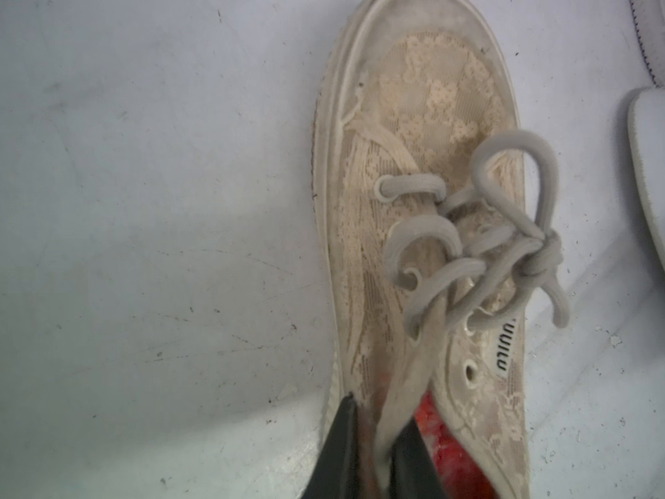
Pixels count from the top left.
Query: What's the straight distance from point [579, 278] over to point [233, 462], in cm? Number only.
Result: 21.1
Query: How do point [265, 137] and point [579, 278] compare, which is closer to the camera?
Result: point [265, 137]
Query: Can you tell me which is farther away, point [205, 410] or point [543, 442]?
Result: point [543, 442]
Query: How far from the camera would you say point [233, 462] is, in cm? Number only.
Result: 12.8
Query: What's the z-distance of point [142, 229] from the camera, in cm? Number only.
Result: 12.7
Query: Let me check the distance from point [112, 463] to point [205, 410]. Use cm. Number only.
Result: 3.6
Query: Need depth of point [112, 463] from the camera. Use cm. Number only.
Result: 12.2
